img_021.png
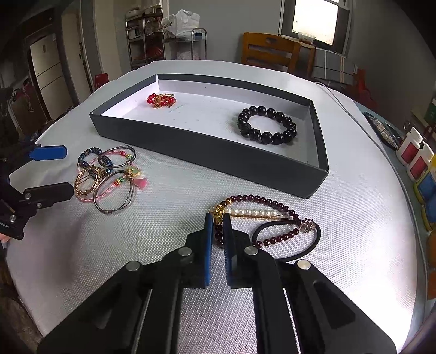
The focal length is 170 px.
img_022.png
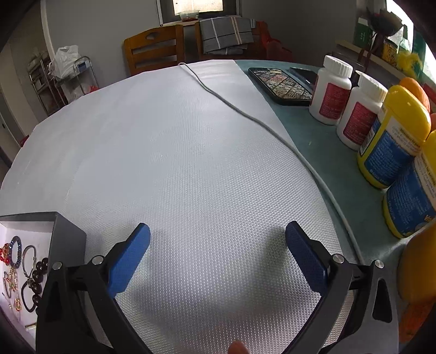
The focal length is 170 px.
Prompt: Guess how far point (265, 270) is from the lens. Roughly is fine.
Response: 10 cm

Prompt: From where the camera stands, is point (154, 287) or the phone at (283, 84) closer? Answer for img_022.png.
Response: point (154, 287)

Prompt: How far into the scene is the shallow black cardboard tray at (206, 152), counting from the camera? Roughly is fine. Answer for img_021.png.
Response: 15 cm

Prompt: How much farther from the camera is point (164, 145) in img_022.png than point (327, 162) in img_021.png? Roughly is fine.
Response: 6 cm

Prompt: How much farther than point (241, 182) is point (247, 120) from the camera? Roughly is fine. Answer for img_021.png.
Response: 6 cm

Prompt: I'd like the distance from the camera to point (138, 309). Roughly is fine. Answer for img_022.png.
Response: 8 cm

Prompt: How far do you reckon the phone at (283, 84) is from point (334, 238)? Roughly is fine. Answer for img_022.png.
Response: 25 cm

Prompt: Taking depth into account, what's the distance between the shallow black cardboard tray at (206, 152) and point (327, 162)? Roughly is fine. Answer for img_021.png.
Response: 11 cm

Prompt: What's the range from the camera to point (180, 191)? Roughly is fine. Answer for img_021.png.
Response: 15 cm

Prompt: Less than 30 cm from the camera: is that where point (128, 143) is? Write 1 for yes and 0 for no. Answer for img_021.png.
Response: 1

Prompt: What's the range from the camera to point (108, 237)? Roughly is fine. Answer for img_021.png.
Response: 12 cm

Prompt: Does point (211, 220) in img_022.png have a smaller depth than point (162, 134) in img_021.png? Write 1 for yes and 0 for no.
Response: 1

